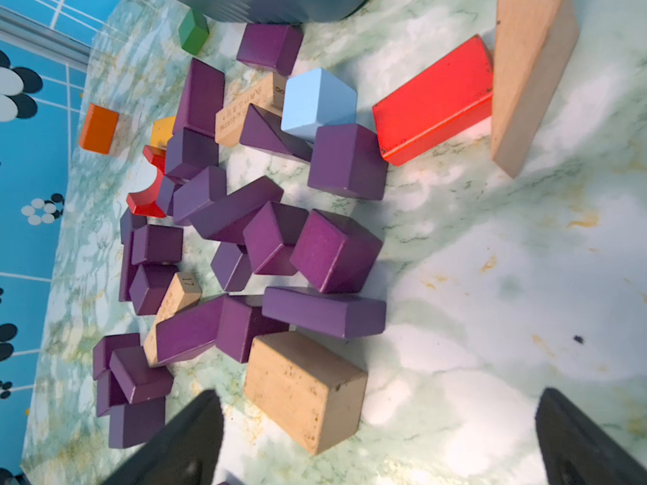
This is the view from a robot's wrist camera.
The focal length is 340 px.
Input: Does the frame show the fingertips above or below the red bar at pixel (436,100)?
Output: below
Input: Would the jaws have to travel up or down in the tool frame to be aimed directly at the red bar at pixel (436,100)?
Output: up
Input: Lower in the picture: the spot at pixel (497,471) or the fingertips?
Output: the spot at pixel (497,471)
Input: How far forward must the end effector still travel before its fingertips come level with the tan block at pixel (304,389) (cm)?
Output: 4.2
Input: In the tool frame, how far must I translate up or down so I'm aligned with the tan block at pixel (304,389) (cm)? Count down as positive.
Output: 4.7
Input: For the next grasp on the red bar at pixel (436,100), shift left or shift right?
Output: right
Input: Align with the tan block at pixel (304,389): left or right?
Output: left
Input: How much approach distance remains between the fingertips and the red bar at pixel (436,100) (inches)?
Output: 3.9
